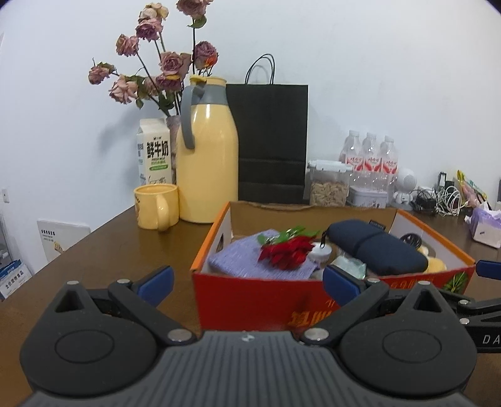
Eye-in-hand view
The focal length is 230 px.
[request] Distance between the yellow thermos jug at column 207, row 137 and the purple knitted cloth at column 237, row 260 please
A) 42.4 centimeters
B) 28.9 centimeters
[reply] B
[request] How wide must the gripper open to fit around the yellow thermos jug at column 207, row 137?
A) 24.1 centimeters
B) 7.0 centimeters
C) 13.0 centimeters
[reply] C
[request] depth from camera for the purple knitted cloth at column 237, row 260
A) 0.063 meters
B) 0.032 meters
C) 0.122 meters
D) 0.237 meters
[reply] D
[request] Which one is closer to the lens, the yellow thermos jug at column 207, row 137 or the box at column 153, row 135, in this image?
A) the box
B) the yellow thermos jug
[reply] B
